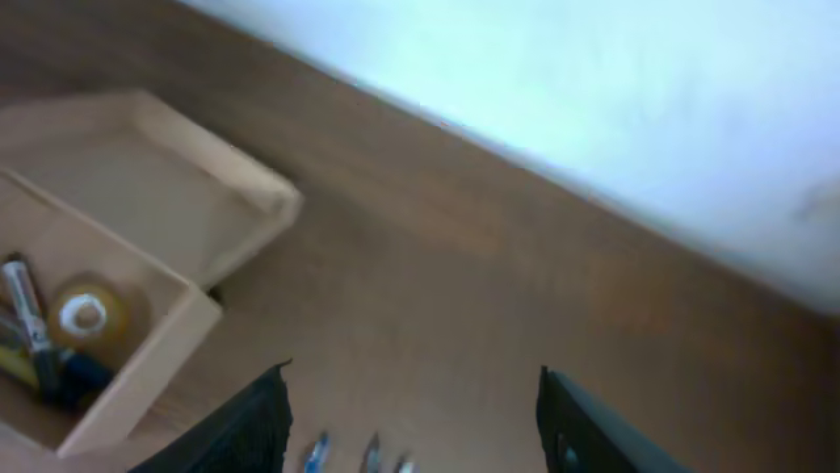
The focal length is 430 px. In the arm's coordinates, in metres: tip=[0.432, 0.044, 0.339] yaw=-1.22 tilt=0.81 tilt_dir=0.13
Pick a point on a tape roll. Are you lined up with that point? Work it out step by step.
Tape roll: at (88, 314)
Where the gripper would land, going straight down: (335, 392)
Offset right in the picture ≈ -0.227 m
Offset up in the picture ≈ 0.063 m
Picture right, in the arm's axes = (cos(yaw), sin(yaw)) = (cos(-1.22), sin(-1.22)) = (0.344, -0.939)
Picture up, in the arm's axes = (-sin(yaw), cos(yaw)) = (0.939, 0.344)
Move = offset right × picture right + offset up × picture up = -0.227 × (0.344, -0.939) + 0.063 × (0.939, 0.344) = (-0.019, 0.235) m
Target = tip + move = (0.432, 0.044) + (-0.019, 0.235) = (0.413, 0.279) m
Distance to move = √((-0.019)² + 0.235²) = 0.236 m
Lined up (within 0.02 m)? 0.236 ≥ 0.02, so no
